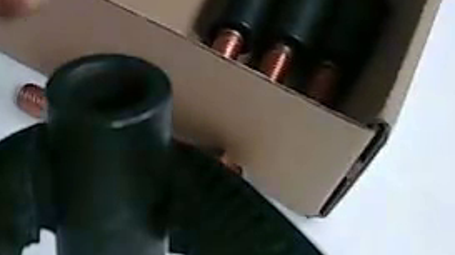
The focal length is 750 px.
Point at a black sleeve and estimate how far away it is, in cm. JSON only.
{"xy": [109, 162], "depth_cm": 11.5}
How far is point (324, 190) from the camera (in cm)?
22.8
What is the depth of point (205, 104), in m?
0.228
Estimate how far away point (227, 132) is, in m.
0.232
